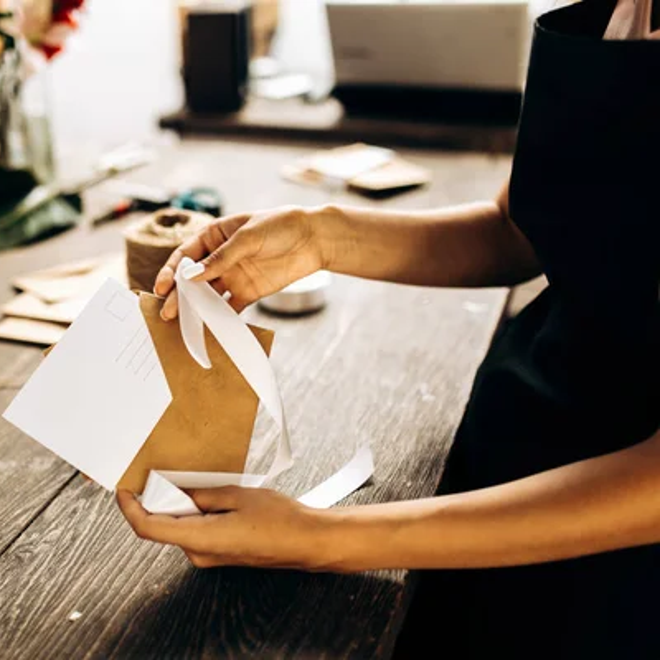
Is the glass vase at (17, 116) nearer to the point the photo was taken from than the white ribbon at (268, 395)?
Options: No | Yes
No
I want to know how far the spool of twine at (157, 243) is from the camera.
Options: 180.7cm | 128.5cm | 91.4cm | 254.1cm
128.5cm
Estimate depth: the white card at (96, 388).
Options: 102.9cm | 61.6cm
102.9cm
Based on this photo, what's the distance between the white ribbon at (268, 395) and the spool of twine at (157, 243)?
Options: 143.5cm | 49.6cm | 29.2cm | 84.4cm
29.2cm
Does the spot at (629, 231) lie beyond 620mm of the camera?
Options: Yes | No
Yes
